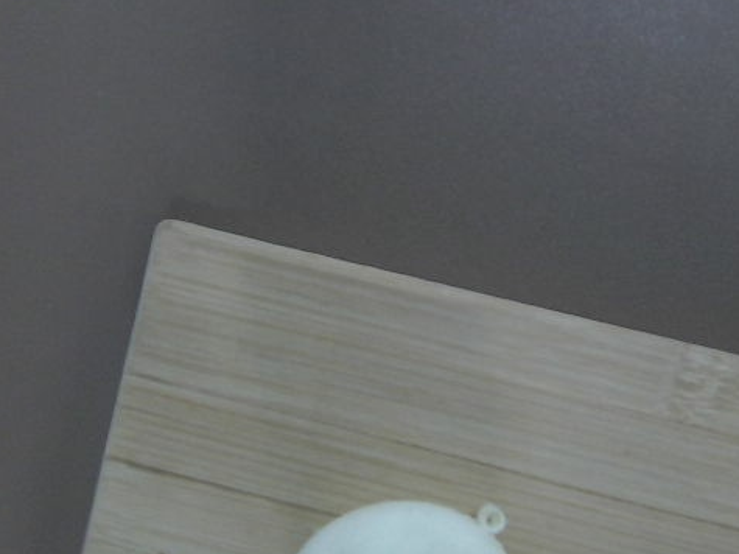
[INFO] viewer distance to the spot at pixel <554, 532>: 0.178 m.
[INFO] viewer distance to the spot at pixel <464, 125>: 0.198 m.
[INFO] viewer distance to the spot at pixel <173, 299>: 0.191 m.
